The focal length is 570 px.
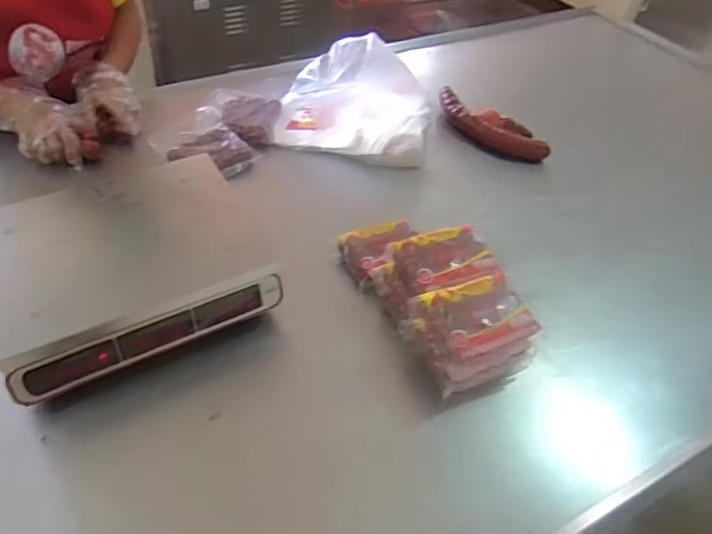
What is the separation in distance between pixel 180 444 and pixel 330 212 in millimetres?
446

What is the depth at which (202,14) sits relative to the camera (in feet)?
6.096

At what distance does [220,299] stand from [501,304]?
36.1 cm

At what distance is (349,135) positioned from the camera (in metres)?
1.060

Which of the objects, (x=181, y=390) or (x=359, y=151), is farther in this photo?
(x=359, y=151)

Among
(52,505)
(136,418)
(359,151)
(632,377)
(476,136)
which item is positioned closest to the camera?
(52,505)

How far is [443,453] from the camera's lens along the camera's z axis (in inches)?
29.85

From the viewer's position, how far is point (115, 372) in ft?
2.247

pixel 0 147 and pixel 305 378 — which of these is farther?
pixel 0 147

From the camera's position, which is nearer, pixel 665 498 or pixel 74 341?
pixel 74 341

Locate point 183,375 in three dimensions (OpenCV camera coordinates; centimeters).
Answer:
(-22.6, 14.2, 72.8)

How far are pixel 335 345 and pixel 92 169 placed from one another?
22.50 inches

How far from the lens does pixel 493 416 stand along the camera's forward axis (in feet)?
2.596

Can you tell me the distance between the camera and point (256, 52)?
2003 millimetres

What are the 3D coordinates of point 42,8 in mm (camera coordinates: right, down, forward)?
(-557, -457, 993)

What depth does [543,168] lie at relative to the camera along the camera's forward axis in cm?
113.5

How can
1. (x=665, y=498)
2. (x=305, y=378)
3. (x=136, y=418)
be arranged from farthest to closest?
1. (x=665, y=498)
2. (x=305, y=378)
3. (x=136, y=418)

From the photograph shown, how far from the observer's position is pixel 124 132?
3.348 ft

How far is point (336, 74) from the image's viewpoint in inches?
43.04

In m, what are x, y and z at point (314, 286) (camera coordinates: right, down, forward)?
(-0.064, 0.029, 0.842)

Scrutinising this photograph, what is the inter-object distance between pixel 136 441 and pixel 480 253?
1.641ft

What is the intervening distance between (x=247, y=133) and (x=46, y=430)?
627 mm

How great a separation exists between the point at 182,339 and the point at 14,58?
26.58 inches
